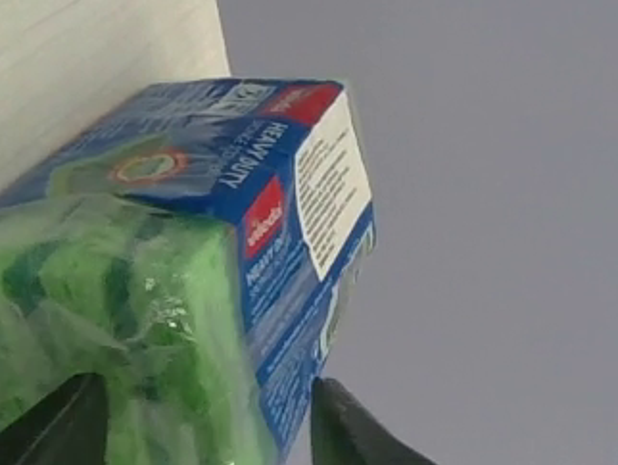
does the spot at (x=317, y=35) exceed 0.7 m in distance from the camera
A. Yes B. No

B

Of the green pack at (x=177, y=308) and the spot at (x=104, y=85), which has the smaller depth?
A. the green pack at (x=177, y=308) B. the spot at (x=104, y=85)

A

What distance separates the green pack at (x=177, y=308) from the spot at (x=438, y=264)?
A. 1.609 m B. 3.493 m C. 0.342 m D. 0.741 m

C

What is the distance between the camera and the spot at (x=306, y=246)?
A. 0.180 m B. 0.326 m C. 0.591 m D. 0.099 m

A

If I'm looking through this camera, how far away is the spot at (x=438, y=264)?
A. 0.209 m B. 0.456 m C. 2.158 m D. 0.992 m

B

